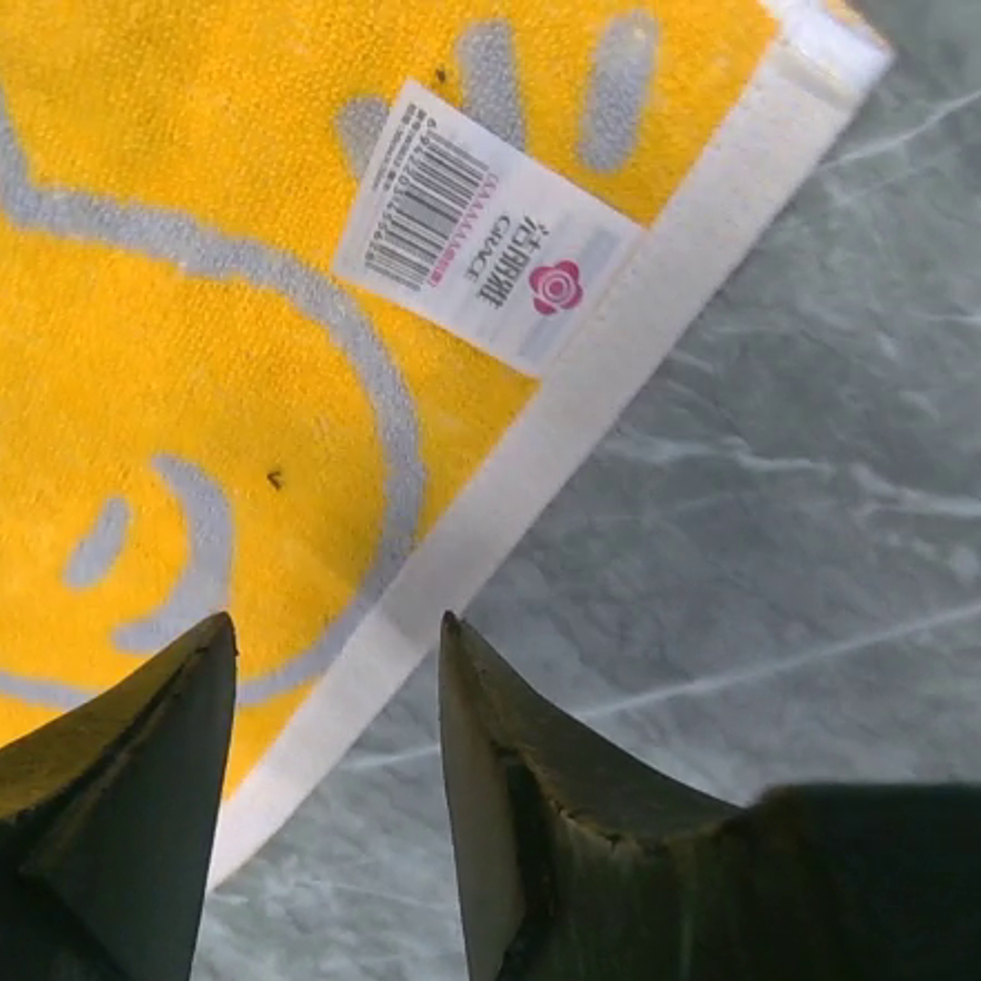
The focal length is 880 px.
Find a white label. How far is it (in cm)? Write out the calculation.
Pixel: (468, 234)
Edge pixels: (365, 171), (586, 313)
Apparent size = sqrt((586 - 365)^2 + (313 - 171)^2) = 263 px
Actual size ≈ 4.5 cm
Depth = focal length * actual size / apparent size = 880 * 4.5 / 263 = 15.1 cm
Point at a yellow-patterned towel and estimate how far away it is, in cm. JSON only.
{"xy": [18, 388], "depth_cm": 16.9}
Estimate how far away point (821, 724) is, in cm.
19.5
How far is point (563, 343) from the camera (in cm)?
15.6
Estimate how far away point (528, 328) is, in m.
0.155
